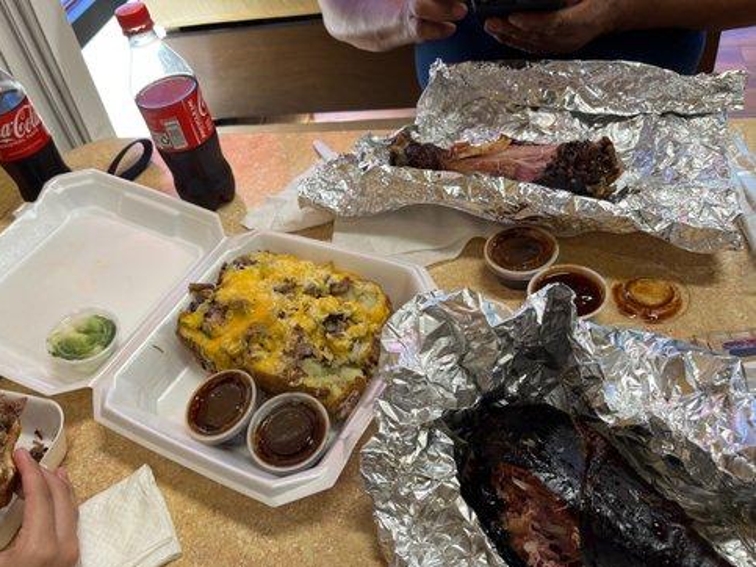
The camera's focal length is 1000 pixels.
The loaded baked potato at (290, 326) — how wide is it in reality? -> Maybe 107mm.
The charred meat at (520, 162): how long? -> It's 199mm long.
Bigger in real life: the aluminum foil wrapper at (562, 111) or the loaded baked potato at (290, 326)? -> The aluminum foil wrapper is larger.
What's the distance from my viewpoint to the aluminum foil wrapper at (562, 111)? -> I'd say 931mm.
